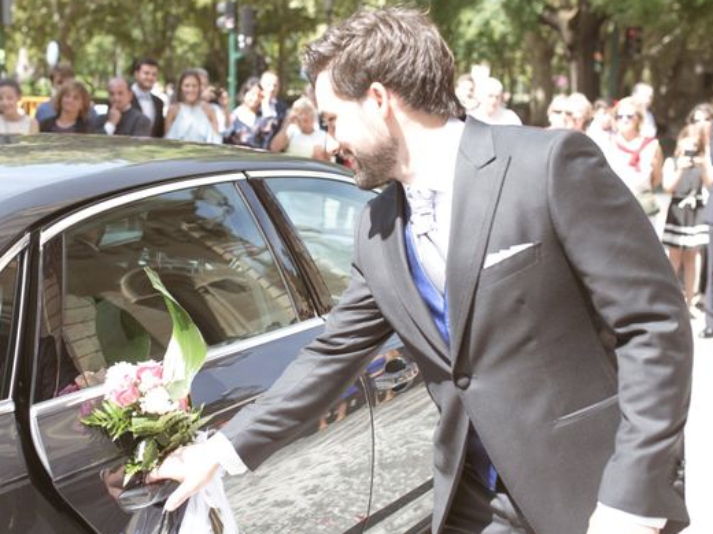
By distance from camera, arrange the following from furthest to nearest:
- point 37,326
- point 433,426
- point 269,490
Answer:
point 433,426, point 269,490, point 37,326

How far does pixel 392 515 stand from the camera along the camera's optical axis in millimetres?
3350

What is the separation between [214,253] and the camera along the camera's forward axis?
2989 millimetres

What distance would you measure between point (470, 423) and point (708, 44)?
38480 mm

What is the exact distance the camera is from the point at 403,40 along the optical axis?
1.98 m

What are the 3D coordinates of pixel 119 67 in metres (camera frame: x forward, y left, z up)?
(67.43, 15.36, 12.95)

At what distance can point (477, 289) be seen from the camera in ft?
6.37

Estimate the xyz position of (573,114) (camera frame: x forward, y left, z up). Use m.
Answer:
(8.14, -1.69, 1.19)

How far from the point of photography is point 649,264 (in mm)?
1886

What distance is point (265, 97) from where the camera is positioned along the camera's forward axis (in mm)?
10266

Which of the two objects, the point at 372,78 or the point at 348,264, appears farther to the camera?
the point at 348,264

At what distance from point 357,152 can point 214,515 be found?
0.91 metres

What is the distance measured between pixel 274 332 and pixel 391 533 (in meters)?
0.84

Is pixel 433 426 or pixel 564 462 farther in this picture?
pixel 433 426

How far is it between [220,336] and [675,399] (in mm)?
1322

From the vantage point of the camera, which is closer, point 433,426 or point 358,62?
point 358,62

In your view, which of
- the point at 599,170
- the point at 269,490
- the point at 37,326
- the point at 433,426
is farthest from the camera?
the point at 433,426

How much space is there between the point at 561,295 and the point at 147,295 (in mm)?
1208

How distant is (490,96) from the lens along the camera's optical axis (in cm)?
835

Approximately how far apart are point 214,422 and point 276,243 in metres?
0.73

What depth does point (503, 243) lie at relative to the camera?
192 centimetres

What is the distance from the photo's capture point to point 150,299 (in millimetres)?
2716

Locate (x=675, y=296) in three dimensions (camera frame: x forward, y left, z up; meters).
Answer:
(1.91, -0.58, -0.05)
